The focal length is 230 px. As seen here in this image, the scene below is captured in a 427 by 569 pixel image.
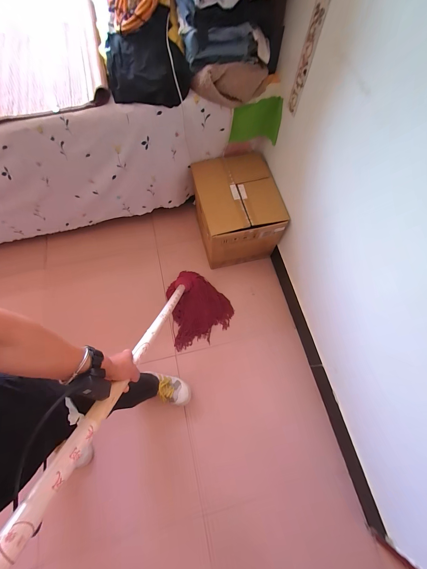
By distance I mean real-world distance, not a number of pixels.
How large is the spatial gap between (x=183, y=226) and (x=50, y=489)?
1.150m

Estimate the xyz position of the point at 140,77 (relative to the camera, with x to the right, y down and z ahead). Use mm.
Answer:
(-245, -689, 770)

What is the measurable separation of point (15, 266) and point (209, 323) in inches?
42.07

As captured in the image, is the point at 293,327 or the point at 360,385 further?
the point at 293,327

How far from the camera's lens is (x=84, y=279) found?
49.28 inches

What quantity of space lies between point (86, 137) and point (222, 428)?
4.614 ft

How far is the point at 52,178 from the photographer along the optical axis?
0.959 meters

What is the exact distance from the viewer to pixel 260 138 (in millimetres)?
968

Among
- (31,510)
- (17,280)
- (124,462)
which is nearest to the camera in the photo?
(31,510)

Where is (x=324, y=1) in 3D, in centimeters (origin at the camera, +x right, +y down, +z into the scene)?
(27.2, -69.3, 56.6)

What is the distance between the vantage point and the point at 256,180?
105.8 centimetres

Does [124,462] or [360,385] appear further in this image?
[124,462]

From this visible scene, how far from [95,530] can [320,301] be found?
1.314 metres

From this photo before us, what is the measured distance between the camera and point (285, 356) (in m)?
1.146

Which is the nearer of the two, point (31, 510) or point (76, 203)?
point (31, 510)

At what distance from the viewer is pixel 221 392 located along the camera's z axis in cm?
121.9

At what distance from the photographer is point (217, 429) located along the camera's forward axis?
1.167 m

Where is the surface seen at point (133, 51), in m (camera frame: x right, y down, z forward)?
(-0.268, -0.782, 0.774)

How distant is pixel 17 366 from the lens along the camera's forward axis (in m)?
0.322

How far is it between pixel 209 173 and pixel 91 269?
2.608 feet

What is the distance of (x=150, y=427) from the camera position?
3.905 ft

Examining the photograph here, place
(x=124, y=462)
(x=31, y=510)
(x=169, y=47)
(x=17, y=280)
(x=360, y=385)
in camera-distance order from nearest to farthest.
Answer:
(x=31, y=510) → (x=169, y=47) → (x=360, y=385) → (x=124, y=462) → (x=17, y=280)

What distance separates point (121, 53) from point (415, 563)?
6.003 ft
